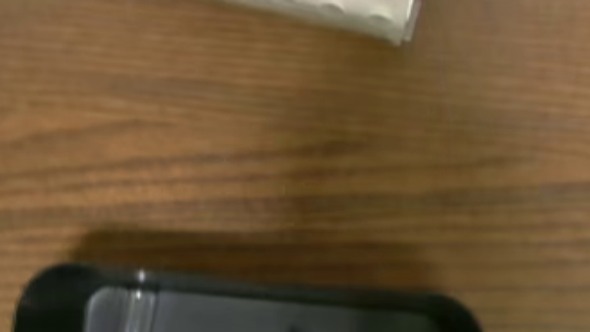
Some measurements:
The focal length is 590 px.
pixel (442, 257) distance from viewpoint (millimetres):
263
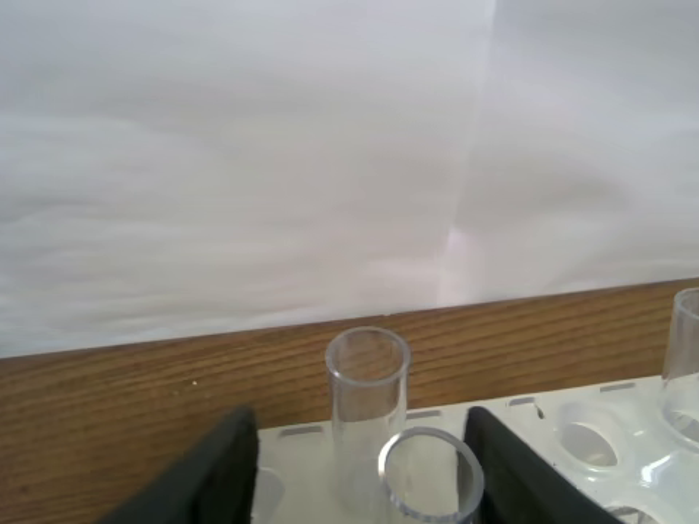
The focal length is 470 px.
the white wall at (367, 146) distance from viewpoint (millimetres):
242
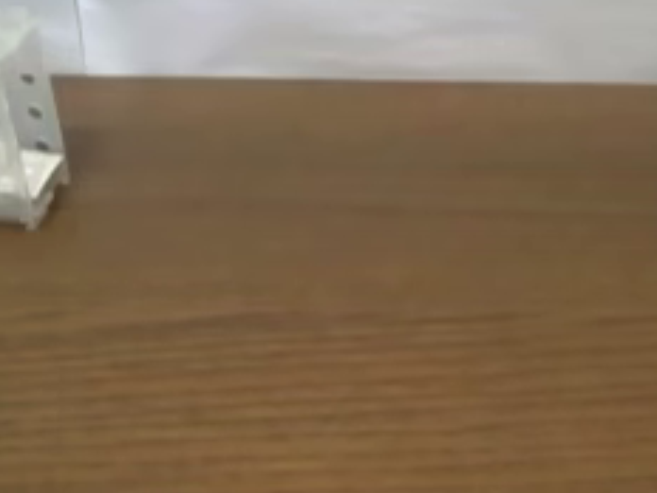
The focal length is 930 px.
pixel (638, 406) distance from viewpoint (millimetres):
358
